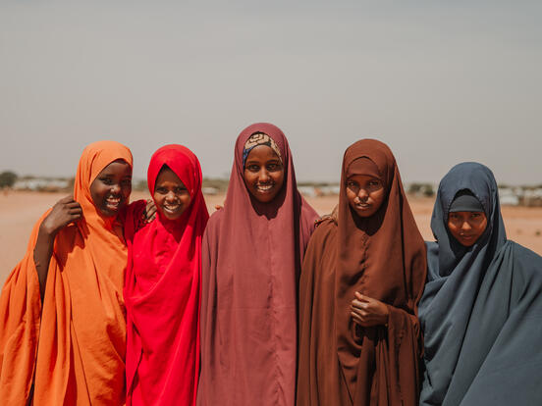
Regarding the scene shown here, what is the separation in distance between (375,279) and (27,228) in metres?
16.8

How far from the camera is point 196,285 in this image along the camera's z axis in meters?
2.80

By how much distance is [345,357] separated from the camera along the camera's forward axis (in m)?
2.44

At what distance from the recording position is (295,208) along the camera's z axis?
2.78 m

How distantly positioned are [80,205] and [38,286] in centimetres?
54

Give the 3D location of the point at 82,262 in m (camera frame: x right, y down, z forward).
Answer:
(-1.13, 0.36, 2.83)

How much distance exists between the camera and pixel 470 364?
2.35 metres

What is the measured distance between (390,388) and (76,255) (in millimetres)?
1952

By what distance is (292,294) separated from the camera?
2595 millimetres

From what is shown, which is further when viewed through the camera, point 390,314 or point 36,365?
point 36,365

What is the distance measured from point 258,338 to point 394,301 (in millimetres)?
773

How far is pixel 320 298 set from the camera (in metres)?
2.54

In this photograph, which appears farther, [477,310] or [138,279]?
[138,279]

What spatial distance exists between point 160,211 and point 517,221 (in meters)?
24.3

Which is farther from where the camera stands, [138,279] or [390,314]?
[138,279]

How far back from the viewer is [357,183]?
2.47 m

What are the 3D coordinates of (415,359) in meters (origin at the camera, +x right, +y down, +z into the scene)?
(0.76, 0.82, 2.41)

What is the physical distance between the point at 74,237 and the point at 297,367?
61.1 inches

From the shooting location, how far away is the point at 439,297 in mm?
2408

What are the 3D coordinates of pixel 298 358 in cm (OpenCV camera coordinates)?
(15, 87, 260)

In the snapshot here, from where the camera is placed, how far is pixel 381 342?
2.41 metres
